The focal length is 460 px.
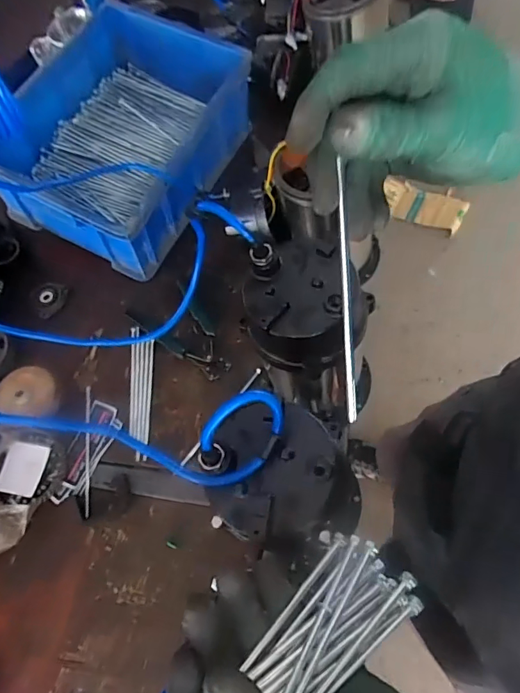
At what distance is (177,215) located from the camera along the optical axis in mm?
764

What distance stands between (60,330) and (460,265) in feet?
4.014

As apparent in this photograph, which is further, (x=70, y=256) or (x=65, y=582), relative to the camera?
(x=70, y=256)

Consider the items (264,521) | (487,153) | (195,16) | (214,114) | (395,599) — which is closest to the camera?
(487,153)

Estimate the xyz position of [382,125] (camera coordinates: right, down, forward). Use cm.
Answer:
(6.4, -11.5, 24.4)

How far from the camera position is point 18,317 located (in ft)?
2.420

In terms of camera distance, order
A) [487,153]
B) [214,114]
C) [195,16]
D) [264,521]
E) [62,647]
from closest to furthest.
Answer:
[487,153]
[264,521]
[62,647]
[214,114]
[195,16]

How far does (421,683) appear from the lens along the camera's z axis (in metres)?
0.442

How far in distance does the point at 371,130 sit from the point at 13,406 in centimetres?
59.2

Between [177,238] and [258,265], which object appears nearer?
[258,265]

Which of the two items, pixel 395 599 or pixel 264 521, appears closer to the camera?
pixel 395 599

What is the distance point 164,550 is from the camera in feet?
1.885

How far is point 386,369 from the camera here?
1.437m

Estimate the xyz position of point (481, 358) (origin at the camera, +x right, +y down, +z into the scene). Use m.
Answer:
(0.713, 0.042, 1.465)

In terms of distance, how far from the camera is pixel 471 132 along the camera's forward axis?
239mm

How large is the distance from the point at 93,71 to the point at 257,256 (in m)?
0.640

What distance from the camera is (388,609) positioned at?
11.06 inches

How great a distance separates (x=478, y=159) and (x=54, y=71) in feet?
2.595

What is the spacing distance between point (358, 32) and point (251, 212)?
51.0 cm

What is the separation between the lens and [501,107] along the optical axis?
0.243 meters

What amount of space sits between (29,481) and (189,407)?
0.238 m

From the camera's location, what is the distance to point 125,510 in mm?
602

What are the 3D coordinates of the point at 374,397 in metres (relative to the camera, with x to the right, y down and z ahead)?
(0.355, 0.161, 1.400)
